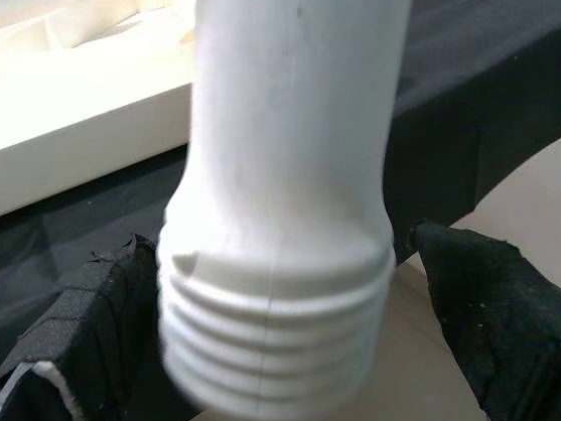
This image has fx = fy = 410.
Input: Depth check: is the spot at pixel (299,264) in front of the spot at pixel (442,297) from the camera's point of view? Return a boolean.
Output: True
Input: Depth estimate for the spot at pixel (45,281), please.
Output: The spot at pixel (45,281) lies at roughly 6.3 inches from the camera.
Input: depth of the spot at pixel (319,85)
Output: The spot at pixel (319,85) appears at a camera distance of 2.2 inches.
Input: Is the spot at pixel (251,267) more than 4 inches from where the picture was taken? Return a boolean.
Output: False
